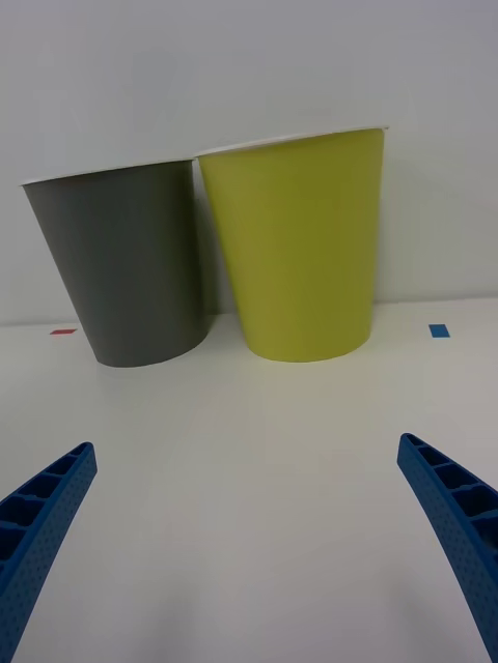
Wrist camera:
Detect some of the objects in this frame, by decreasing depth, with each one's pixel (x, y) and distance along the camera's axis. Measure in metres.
1. dark gray paper cup: [122, 243], 0.442 m
2. yellow-green paper cup: [296, 219], 0.387 m

